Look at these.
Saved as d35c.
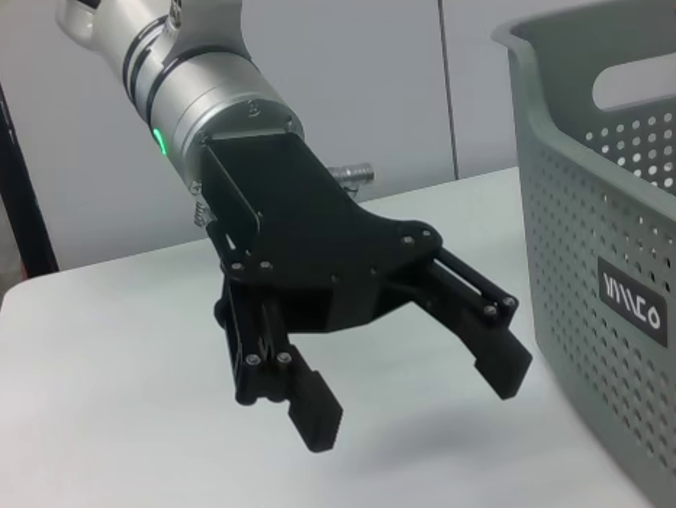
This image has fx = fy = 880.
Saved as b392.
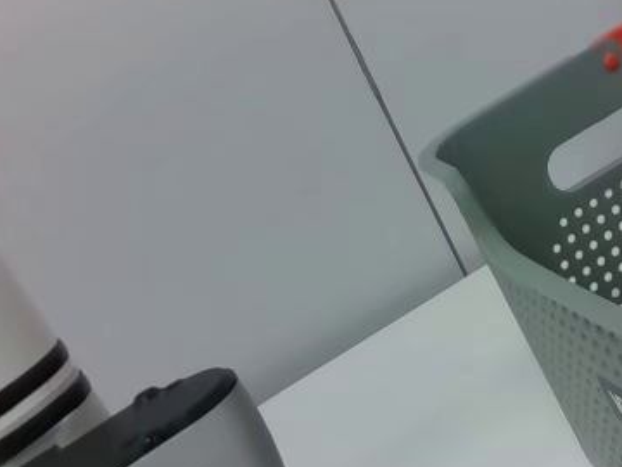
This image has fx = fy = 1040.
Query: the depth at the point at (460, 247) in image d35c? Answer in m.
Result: 0.685
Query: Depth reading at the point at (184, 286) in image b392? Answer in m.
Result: 0.821
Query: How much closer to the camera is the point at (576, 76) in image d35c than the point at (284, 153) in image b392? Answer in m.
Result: 0.309
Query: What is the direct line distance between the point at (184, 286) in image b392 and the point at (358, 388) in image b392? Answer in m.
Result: 0.162
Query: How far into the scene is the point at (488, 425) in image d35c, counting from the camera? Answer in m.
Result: 0.473
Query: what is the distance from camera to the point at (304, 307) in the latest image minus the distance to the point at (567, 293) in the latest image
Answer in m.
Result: 0.468
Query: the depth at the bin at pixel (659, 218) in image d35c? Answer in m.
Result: 0.322
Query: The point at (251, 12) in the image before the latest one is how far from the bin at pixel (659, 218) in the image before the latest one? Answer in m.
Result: 0.509
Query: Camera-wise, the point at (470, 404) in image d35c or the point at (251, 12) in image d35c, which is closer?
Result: point at (470, 404) in image d35c
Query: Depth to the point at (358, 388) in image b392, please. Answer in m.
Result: 0.762
